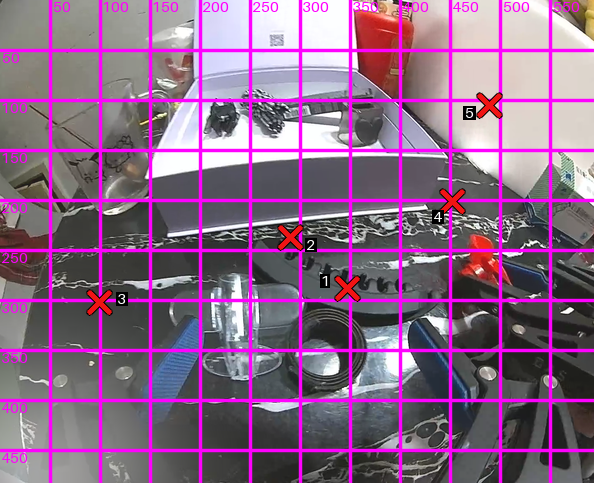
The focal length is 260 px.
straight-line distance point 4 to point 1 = 0.165 meters
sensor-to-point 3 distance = 0.152 meters
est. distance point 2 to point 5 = 0.290 meters
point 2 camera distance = 0.193 meters
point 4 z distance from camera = 0.227 meters
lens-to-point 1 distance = 0.150 meters
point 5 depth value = 0.215 meters
